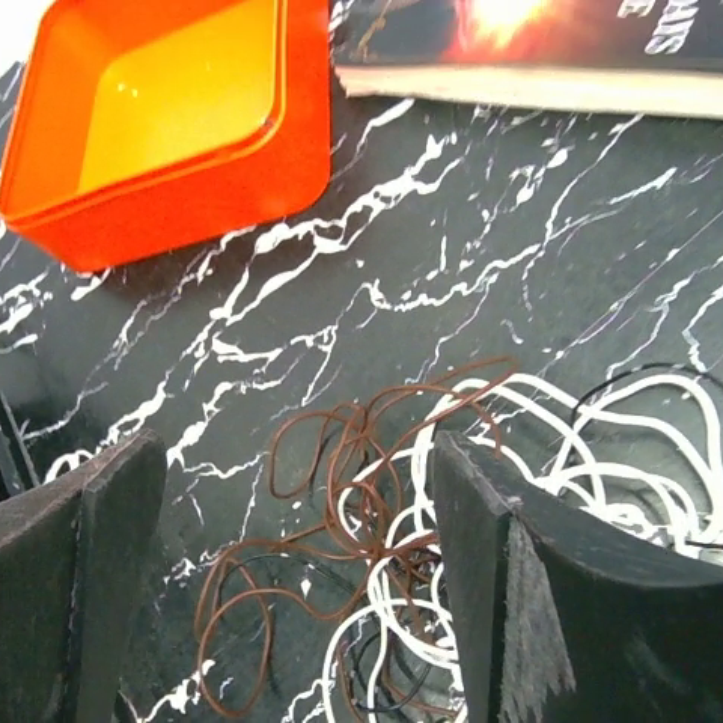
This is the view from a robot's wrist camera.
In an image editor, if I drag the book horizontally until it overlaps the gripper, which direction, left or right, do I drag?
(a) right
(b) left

b

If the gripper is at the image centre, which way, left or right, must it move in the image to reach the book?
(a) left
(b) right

b

